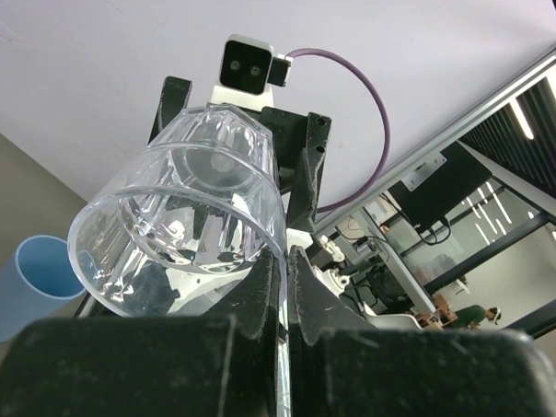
The camera's distance to pixel [64, 167] comes out to 74.0 centimeters.
Pixel [274, 250] and pixel [93, 5] are 68.1 centimeters apart.
Between pixel [113, 214] and pixel [445, 103], the one that comes first in depth is pixel [113, 214].
The estimated depth of pixel [371, 258] from the camera is 112.0 centimeters.
Between pixel [274, 250] and pixel [93, 5], the nearer to the camera turns out to be pixel [274, 250].
From the lens, pixel [310, 300] is about 8.8 centimeters away.
The distance of pixel [113, 214] from pixel [64, 167] is about 70.0 centimeters.
